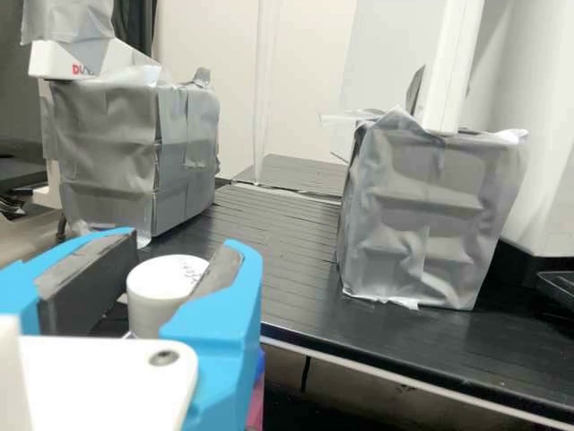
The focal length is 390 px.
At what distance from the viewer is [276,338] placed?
218mm

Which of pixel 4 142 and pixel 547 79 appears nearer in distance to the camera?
pixel 547 79

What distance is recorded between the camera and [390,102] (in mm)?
368

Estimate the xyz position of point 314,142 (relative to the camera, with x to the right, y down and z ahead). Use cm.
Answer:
(6.4, -19.7, 105.2)

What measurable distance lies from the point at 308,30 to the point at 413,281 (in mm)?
884

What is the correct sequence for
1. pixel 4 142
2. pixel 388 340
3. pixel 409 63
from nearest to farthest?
1. pixel 388 340
2. pixel 409 63
3. pixel 4 142

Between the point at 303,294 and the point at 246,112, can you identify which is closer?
the point at 303,294

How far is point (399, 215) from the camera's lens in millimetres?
243

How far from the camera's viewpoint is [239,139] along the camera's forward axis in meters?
1.102

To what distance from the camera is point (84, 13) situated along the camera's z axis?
0.276 meters

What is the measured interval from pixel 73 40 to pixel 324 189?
31.8 cm

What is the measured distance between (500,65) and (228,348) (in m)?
0.293

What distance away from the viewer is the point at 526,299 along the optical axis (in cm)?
28.6

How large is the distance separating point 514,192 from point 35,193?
0.366 metres

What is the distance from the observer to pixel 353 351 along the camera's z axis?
0.207 m

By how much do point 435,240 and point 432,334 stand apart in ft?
0.187

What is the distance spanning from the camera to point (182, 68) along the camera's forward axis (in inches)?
43.01

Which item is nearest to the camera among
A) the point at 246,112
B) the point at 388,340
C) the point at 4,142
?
the point at 388,340

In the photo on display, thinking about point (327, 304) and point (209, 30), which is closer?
point (327, 304)

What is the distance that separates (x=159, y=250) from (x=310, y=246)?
0.122 metres

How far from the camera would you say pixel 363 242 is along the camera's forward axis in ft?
0.818

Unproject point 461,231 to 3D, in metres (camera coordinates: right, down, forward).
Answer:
(0.105, 0.010, 0.243)

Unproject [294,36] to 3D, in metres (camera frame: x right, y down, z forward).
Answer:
(0.010, -0.452, 0.994)
